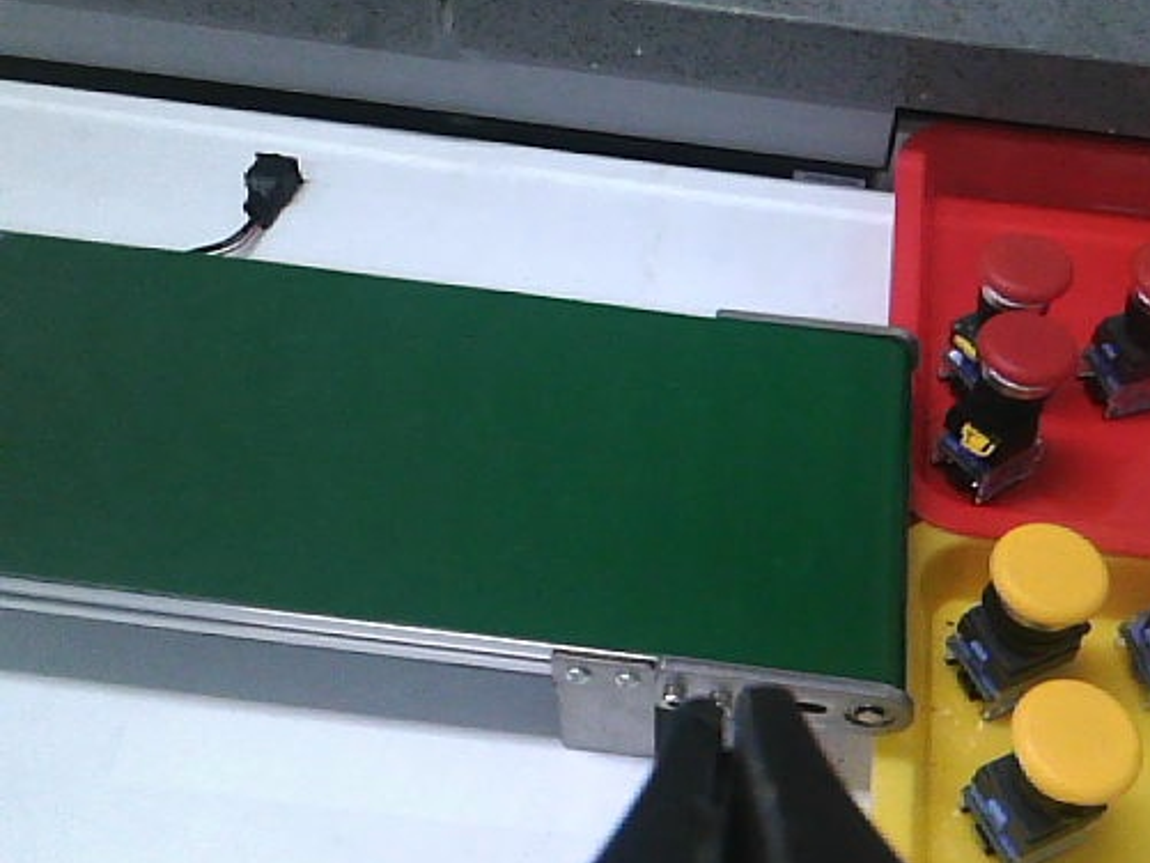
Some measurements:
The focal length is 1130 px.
In pixel coordinates where y counts downward from the top row, which of the yellow button @ (1079,747) or the red button @ (1027,269) has the smaller y value?
Answer:
the red button
For someone facing the lens head-on, which arm, left or right, could reach the red button @ (1027,269) without crossing their body?
Answer:
left
Pulling a blind down over this picture from the top, which disappears first: the yellow button @ (1079,747) or the red button @ (1027,269)?
Answer:
the red button
